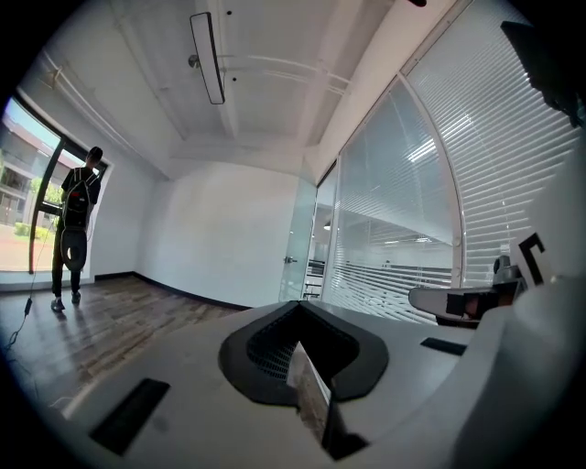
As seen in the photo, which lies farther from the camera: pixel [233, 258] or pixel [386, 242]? Pixel [233, 258].
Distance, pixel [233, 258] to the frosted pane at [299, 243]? Approx. 1.15 m.
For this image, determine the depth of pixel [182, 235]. Approx. 1.99 m.
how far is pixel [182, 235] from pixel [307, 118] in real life Approx. 3.02 m.
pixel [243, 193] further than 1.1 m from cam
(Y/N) Y.
